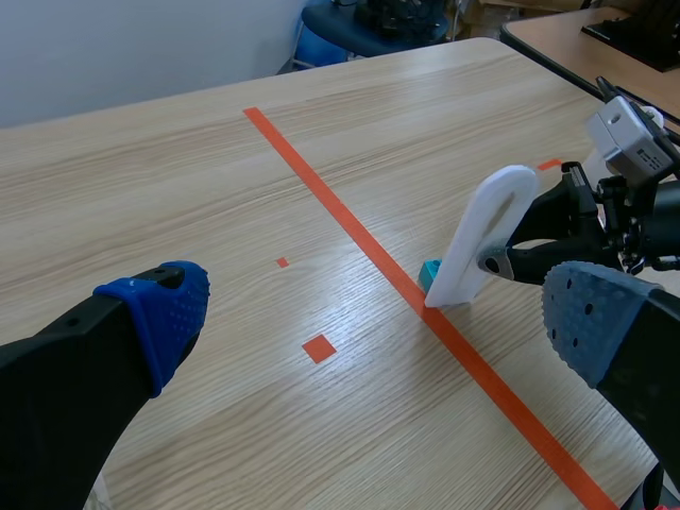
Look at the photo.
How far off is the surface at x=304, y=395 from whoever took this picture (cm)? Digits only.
30.2
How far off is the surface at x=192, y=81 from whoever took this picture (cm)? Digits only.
122.9
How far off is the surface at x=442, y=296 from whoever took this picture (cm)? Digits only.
35.6
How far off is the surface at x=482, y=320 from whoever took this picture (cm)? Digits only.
36.6
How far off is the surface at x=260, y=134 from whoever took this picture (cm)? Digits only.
49.1
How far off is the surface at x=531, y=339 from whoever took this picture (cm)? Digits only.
36.0
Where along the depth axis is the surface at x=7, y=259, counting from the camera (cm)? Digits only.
33.9
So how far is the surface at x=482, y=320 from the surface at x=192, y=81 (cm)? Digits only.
119.0
